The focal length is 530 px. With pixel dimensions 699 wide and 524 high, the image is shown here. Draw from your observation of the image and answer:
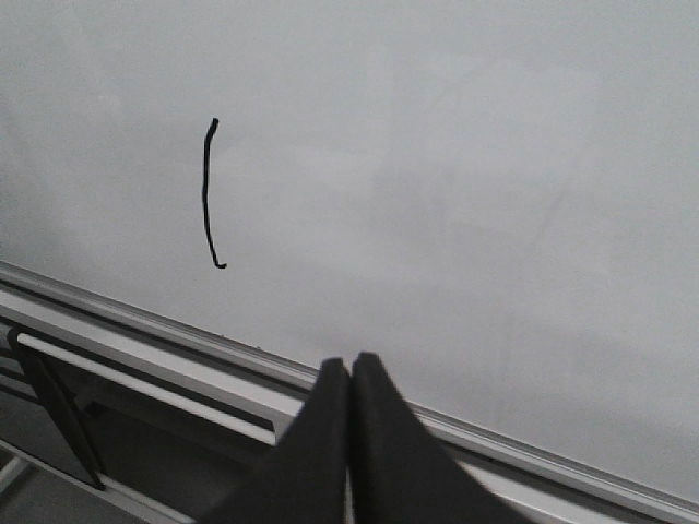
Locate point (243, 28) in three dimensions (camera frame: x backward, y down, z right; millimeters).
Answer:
(-237, -98, -49)

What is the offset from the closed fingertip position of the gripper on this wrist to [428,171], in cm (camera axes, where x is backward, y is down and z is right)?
(-12.1, -6.7, 3.3)

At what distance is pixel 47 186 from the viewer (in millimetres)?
358

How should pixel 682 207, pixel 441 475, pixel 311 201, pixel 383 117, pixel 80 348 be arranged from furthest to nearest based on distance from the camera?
pixel 80 348 > pixel 311 201 > pixel 383 117 > pixel 682 207 > pixel 441 475

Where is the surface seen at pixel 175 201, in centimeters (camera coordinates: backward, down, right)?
(-31.5, -2.9, -10.5)

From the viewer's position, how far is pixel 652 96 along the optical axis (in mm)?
188

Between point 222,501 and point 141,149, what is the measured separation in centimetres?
27.3

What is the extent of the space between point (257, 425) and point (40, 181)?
23.9 cm

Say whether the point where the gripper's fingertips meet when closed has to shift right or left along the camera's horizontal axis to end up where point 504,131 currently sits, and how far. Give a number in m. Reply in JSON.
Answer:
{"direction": "right", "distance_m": 0.059}

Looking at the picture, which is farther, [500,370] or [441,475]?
[500,370]

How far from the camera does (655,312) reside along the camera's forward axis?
23.1 cm

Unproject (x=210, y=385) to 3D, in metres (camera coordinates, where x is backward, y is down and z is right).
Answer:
(-0.403, 0.102, -0.108)

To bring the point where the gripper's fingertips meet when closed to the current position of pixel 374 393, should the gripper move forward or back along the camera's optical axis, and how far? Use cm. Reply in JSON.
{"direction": "back", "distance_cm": 2.3}

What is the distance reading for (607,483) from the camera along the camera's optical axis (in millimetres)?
298

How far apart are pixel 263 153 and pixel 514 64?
0.128 meters

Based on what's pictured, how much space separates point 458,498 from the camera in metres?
0.065

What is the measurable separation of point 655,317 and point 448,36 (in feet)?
0.484

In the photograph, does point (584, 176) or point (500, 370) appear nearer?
point (584, 176)

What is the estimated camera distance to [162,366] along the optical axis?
0.420 m

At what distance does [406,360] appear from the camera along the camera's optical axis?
12.22 inches

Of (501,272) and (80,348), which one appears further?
(80,348)

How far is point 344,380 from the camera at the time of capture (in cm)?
9.9

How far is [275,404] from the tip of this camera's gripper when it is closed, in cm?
28.5

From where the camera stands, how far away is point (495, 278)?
0.254 metres

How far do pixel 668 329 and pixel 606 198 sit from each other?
6.9 centimetres

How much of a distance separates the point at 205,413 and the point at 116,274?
0.463 ft

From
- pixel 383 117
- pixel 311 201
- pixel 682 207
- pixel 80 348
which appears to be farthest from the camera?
pixel 80 348
